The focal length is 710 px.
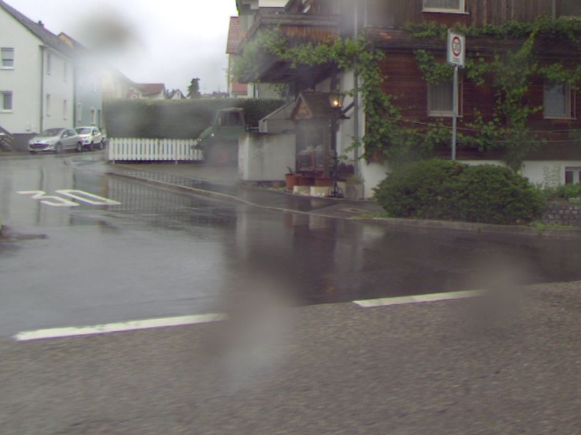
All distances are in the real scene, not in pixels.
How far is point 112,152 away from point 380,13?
49.0 ft

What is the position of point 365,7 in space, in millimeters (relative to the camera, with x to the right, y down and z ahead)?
(1813, -4843, 16502)

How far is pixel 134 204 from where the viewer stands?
28519 mm

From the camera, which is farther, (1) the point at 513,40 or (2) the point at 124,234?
(2) the point at 124,234

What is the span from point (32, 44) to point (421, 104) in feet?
119

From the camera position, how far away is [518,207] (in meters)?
12.3

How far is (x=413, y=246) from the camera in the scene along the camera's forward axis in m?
13.3

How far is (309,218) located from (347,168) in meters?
1.69

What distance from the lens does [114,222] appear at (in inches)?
1117

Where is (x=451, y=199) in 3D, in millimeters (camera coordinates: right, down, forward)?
(2947, -316, 12770)

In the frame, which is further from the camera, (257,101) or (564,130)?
(257,101)

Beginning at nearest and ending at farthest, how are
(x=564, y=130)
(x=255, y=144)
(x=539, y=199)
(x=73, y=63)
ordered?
(x=539, y=199) → (x=564, y=130) → (x=255, y=144) → (x=73, y=63)

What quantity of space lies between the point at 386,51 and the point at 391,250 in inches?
213

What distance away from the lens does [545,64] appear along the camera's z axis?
1697 cm

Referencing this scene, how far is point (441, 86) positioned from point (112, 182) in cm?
1550

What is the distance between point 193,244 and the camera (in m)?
28.8

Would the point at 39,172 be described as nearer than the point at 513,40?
No

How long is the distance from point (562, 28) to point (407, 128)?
4.83 meters

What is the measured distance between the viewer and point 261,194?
19243 mm

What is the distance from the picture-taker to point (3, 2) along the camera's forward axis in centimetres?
4578

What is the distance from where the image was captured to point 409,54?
16.8 m

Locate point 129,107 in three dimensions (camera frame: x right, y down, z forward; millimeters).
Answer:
(-6336, -4174, 27870)

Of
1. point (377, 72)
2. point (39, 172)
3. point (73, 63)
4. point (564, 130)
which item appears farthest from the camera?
point (73, 63)
